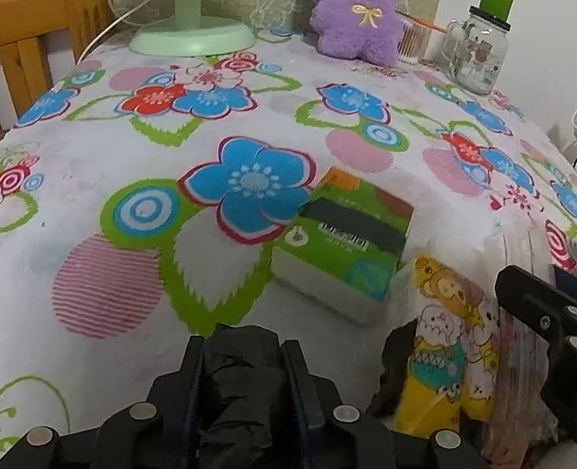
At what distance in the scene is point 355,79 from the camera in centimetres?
37.2

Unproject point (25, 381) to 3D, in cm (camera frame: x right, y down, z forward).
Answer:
(-10.8, 6.0, 10.1)

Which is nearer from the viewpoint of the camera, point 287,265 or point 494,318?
point 494,318

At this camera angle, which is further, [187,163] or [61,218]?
[187,163]

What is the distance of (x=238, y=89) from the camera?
30.1cm

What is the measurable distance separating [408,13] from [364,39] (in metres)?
0.201

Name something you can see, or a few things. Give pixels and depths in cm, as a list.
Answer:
- yellow cartoon packet (449, 344): 10.1 cm
- crumpled black plastic bag (237, 404): 7.7 cm
- green tissue pack (348, 237): 15.3 cm
- flowered tablecloth (104, 260): 15.1 cm

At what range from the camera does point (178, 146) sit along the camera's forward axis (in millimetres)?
222

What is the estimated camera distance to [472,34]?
41.2cm

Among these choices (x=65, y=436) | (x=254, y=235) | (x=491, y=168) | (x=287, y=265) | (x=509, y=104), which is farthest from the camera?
(x=509, y=104)

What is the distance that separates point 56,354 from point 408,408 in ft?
0.445

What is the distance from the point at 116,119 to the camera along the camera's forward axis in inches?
9.47

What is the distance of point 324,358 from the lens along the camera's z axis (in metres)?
0.138

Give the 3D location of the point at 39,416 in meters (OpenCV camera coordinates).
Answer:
(-0.096, 0.071, 0.094)

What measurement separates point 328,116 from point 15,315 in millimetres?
270

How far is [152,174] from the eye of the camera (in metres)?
0.198

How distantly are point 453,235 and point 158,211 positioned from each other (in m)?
0.182

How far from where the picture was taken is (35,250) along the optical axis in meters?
0.146
